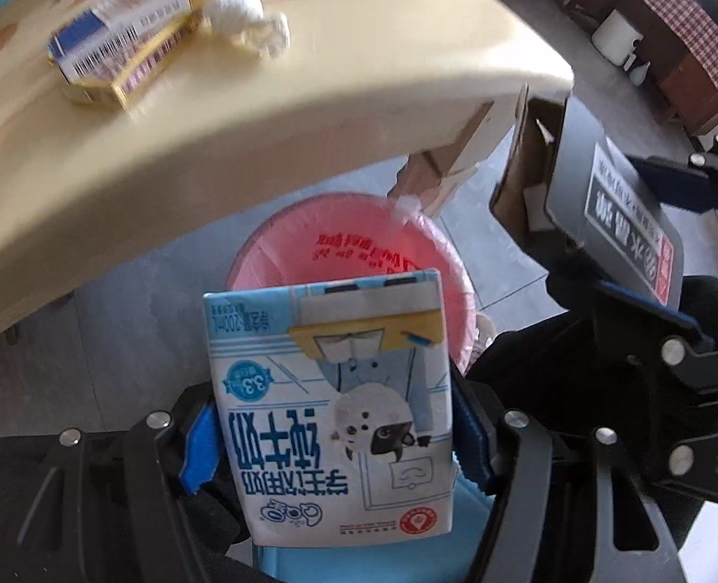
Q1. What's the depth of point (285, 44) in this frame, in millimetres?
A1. 142

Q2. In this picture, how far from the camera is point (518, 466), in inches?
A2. 2.4

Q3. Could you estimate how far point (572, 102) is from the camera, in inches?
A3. 2.9

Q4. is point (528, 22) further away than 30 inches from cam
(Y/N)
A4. Y

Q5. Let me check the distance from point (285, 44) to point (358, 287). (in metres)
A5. 0.153

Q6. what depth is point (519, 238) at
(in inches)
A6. 3.5

